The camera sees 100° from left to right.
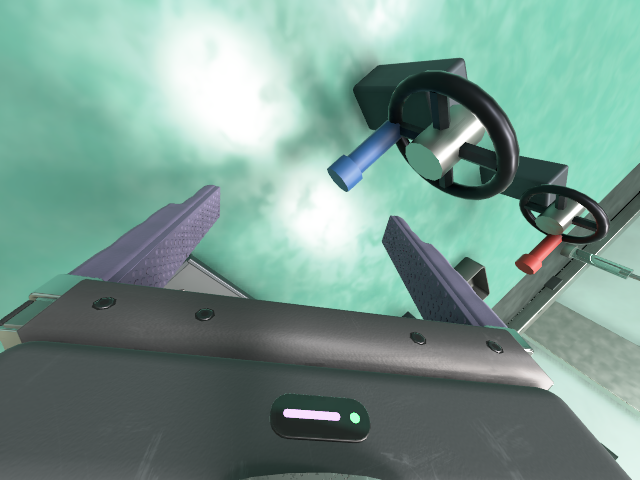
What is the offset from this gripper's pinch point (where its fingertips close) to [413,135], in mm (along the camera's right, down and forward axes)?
(88, -68, 14)

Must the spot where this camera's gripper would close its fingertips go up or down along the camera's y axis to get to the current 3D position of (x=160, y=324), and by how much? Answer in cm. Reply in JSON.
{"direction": "down", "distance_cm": 3.9}

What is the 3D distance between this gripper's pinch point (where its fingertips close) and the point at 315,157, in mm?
131

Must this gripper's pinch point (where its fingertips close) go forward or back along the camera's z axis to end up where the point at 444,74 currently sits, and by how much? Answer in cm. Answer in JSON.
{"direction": "back", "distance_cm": 4.5}

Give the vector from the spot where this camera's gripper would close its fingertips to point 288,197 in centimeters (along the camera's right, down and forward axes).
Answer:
(-2.7, -3.2, 11.2)

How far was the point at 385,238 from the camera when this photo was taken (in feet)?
0.687

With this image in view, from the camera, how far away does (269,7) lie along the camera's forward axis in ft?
0.754

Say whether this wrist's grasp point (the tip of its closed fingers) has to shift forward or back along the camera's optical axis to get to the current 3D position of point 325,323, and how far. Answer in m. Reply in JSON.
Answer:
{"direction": "back", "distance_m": 0.133}

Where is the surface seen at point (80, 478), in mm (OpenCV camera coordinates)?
(-34, 34, 38)

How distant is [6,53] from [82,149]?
0.065m

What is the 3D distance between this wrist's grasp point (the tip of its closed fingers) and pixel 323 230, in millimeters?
160

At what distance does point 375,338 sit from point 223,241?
0.265 metres

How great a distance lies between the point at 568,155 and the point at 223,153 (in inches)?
29.08

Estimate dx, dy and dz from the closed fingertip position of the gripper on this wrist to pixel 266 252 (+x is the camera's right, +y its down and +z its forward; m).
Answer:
(-0.057, 0.035, 0.132)

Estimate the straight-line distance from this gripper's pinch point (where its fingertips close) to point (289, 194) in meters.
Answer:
0.119

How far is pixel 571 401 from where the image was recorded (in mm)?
1960

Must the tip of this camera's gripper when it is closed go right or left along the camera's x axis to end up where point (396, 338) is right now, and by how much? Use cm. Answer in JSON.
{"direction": "right", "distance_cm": 3.2}

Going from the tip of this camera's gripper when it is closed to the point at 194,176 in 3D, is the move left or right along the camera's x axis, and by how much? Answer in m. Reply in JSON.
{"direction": "left", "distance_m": 0.111}

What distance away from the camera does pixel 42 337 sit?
0.057m

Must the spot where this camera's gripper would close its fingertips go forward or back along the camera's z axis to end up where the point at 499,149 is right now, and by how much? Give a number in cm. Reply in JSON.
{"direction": "back", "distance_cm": 4.4}
